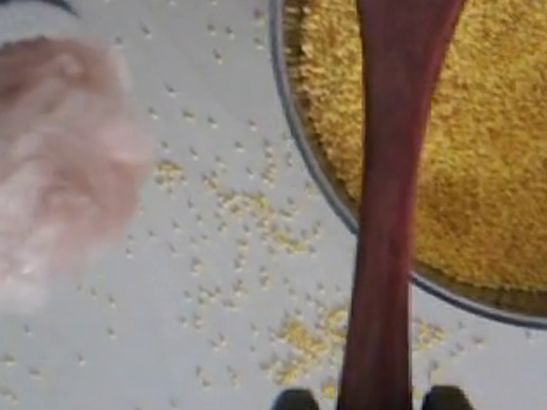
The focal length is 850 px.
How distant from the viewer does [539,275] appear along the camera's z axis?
0.208 metres

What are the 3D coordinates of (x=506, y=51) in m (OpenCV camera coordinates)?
(0.059, -0.039, 0.213)

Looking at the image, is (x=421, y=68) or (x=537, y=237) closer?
(x=421, y=68)

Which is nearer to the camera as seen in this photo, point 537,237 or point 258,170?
point 537,237

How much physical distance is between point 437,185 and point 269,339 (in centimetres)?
8.9

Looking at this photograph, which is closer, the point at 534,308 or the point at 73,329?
the point at 534,308

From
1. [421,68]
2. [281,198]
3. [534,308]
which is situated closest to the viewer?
[421,68]

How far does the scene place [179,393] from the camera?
11.07 inches

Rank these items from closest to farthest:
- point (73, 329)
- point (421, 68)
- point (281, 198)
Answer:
point (421, 68) < point (281, 198) < point (73, 329)

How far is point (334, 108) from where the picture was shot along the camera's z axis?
212 millimetres

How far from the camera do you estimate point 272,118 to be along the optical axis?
0.271 metres

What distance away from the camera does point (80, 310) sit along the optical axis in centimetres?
29.0

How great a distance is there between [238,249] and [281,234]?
0.050 feet

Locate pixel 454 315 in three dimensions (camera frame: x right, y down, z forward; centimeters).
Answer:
(5.5, 3.4, 25.6)

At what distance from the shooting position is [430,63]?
10.8cm

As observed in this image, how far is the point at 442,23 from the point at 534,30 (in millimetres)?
113

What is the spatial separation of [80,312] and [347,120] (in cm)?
12.7

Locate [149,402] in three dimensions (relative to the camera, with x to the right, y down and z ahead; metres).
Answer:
(-0.040, 0.064, 0.284)

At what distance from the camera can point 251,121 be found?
274 millimetres

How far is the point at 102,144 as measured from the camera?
13.2 centimetres

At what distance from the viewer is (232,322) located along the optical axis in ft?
0.905

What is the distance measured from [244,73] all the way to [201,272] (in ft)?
0.214

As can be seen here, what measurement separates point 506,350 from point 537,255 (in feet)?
0.181
